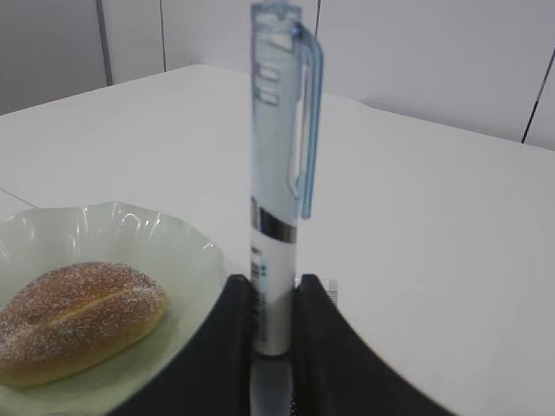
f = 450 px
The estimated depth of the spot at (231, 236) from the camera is 18 inches.
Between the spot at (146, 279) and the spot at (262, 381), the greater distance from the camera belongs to the spot at (146, 279).
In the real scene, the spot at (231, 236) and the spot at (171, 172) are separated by 6 inches, point to point.
